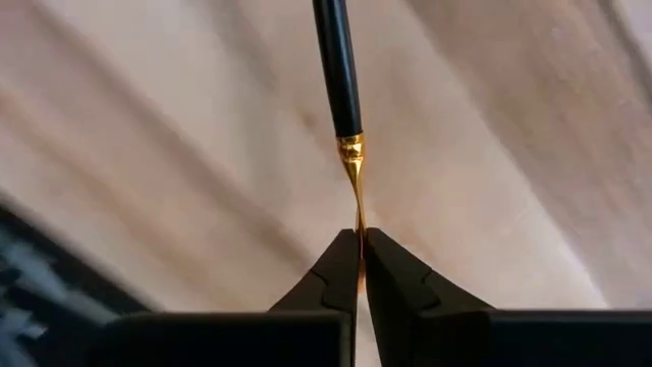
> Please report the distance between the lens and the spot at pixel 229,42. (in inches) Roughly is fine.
Approximately 4 inches
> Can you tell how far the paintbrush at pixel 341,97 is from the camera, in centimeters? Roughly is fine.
Approximately 9 centimeters
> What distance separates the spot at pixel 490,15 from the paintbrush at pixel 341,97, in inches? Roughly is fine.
Approximately 2 inches
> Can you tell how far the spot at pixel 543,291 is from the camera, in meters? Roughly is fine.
Approximately 0.13 meters
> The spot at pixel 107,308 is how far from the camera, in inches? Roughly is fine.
Approximately 7 inches
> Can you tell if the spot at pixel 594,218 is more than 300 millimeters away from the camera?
No
